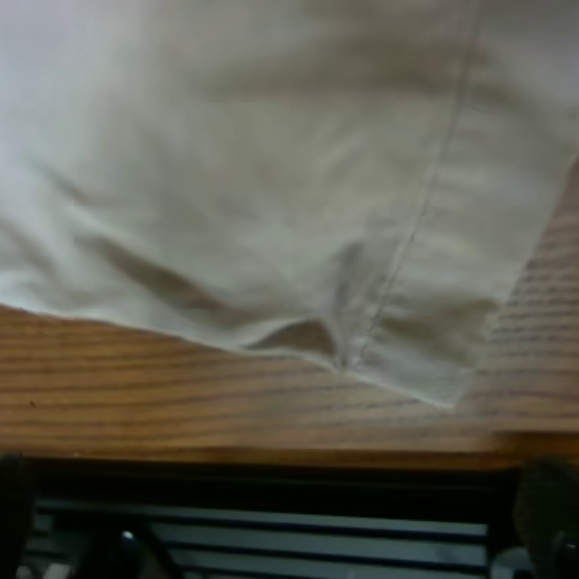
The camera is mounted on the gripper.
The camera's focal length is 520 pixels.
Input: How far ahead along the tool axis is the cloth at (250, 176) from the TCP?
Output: 5.6 cm
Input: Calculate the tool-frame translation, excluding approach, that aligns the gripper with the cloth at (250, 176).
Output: left by 0.6 cm, up by 4.3 cm
